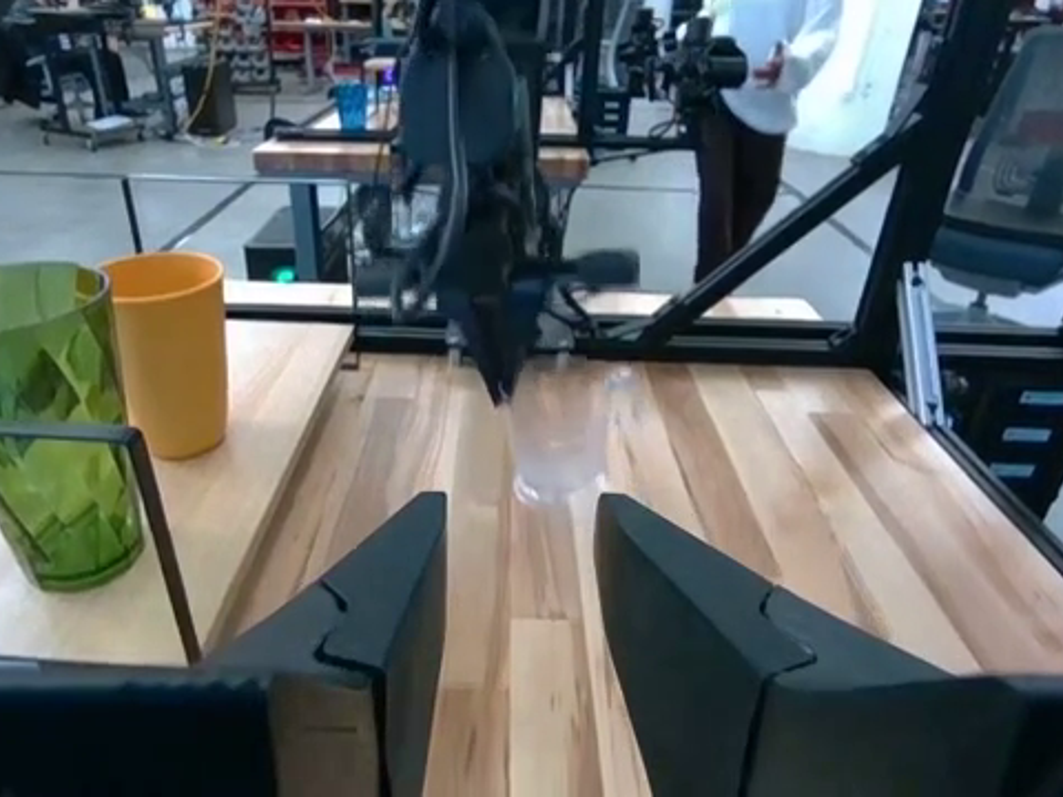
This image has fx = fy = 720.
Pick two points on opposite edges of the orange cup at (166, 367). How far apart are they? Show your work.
Physical size ≈ 13.6 cm
Opposite edges: (162, 253), (170, 456)
Apparent size = sqrt((170 - 162)^2 + (456 - 253)^2) = 203 px
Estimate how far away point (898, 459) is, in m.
0.584
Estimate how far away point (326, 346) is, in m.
0.648
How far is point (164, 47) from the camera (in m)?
5.007
